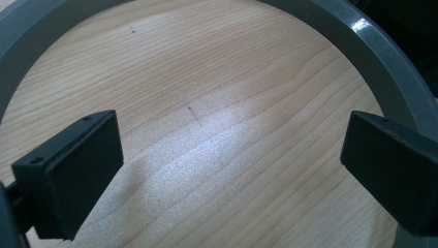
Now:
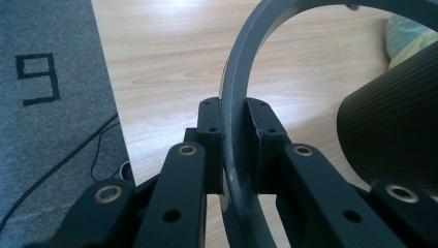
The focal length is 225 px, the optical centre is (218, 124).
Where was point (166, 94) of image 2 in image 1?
out of view
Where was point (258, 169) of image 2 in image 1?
on the gripper
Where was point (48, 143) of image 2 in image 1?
out of view
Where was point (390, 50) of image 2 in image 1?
out of view
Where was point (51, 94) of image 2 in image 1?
out of view
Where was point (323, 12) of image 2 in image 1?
out of view
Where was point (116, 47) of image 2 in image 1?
out of view
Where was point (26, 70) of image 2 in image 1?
out of view
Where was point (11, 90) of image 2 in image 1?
out of view
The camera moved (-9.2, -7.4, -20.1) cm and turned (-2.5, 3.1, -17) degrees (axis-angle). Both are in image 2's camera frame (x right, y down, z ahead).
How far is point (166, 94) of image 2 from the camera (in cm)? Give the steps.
Same point in image 1: out of view, so can't triangulate
Depth ≈ 32.1 cm
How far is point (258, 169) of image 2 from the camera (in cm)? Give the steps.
Same point in image 1: it moves with the camera, so can't triangulate
Depth ≈ 8.3 cm
